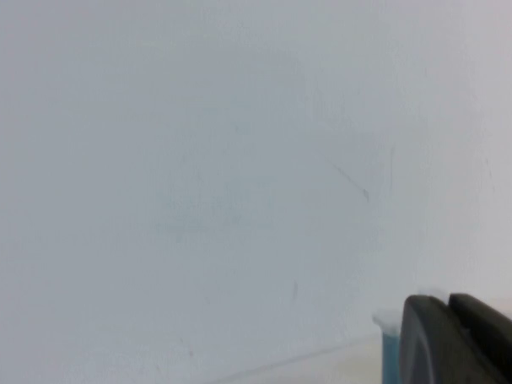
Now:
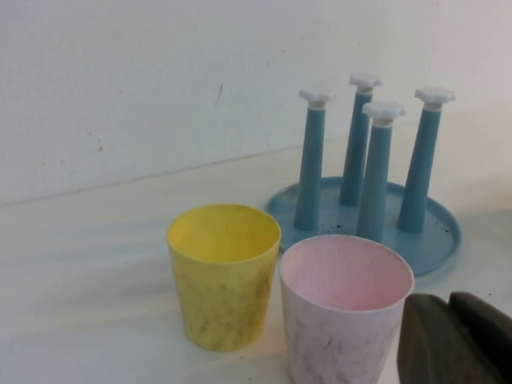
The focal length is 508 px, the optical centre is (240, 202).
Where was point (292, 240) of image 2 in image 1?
out of view
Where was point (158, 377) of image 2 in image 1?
out of view
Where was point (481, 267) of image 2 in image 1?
out of view
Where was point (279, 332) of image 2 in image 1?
out of view
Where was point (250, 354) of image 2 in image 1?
out of view
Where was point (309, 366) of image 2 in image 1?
out of view
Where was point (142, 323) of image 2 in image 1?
out of view
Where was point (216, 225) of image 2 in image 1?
out of view
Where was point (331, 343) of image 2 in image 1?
out of view
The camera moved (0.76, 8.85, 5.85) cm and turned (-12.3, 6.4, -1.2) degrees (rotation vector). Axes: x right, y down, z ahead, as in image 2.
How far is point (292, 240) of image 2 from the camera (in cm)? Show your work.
Same point in image 1: out of view, so can't triangulate
Estimated depth ≈ 49.1 cm
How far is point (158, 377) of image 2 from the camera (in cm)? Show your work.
Same point in image 1: out of view, so can't triangulate
Estimated depth ≈ 34.5 cm
